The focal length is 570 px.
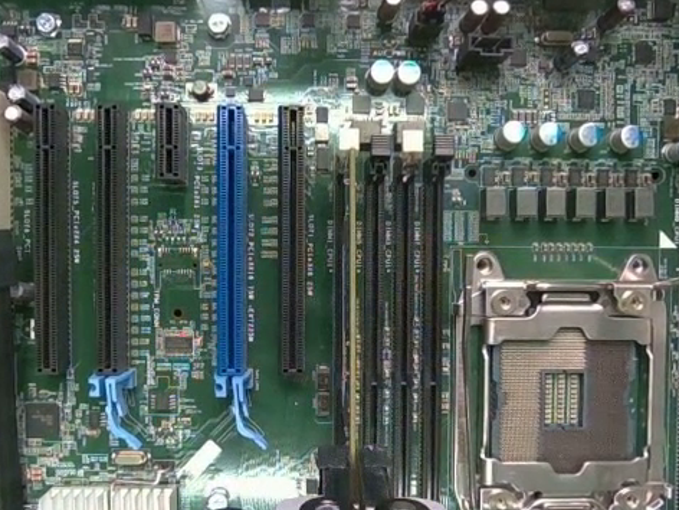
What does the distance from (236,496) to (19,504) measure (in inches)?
2.98

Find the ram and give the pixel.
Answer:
[354,326]

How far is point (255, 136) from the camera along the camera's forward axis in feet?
0.655

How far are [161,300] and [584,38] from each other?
0.177 m

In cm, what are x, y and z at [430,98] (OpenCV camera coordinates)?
(3.2, -5.5, 20.4)

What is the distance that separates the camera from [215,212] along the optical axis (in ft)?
0.650

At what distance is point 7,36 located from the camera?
18.4 centimetres

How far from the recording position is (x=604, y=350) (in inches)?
8.03

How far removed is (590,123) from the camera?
201mm

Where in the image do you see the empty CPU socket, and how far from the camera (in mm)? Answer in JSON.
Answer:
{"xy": [563, 398], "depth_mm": 203}

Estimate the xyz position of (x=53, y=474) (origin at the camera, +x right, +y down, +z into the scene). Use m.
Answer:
(-0.101, 0.078, 0.193)

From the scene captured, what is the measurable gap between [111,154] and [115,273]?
4.0cm

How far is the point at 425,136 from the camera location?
0.668ft

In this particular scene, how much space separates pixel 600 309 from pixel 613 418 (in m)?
0.040

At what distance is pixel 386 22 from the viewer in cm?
20.3

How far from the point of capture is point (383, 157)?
0.184 metres
